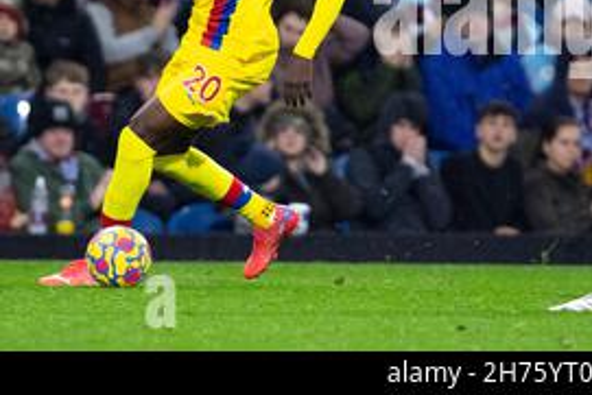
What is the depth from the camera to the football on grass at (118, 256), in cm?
1185.9
